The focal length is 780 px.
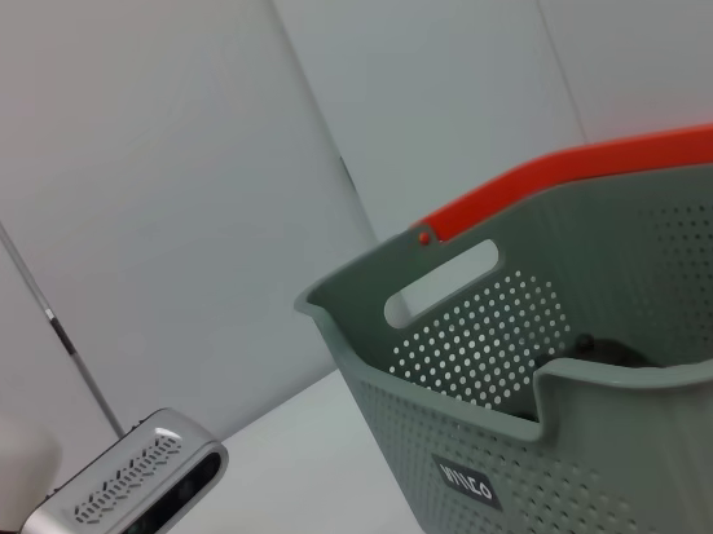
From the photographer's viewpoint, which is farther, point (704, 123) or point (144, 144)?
point (144, 144)

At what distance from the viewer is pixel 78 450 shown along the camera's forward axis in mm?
874

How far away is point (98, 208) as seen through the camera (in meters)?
0.856

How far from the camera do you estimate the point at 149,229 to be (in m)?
0.878

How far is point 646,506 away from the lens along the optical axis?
288 mm

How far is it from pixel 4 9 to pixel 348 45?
0.346m

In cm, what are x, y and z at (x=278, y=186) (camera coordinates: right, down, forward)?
(-9.2, -9.5, 93.2)

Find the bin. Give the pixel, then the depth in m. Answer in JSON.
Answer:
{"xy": [572, 469], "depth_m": 0.314}

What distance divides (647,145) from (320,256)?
496 mm

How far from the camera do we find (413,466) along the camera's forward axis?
1.580 ft

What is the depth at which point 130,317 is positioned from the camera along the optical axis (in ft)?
2.889

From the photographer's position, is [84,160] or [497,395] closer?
[497,395]

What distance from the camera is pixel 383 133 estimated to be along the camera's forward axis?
84.7 centimetres

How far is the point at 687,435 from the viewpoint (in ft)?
0.833

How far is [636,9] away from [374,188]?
0.450 metres

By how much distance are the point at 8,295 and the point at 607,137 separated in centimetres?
61.6

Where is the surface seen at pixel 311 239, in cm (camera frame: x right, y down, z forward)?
(-5.5, -3.3, 95.4)

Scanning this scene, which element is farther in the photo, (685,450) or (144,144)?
(144,144)
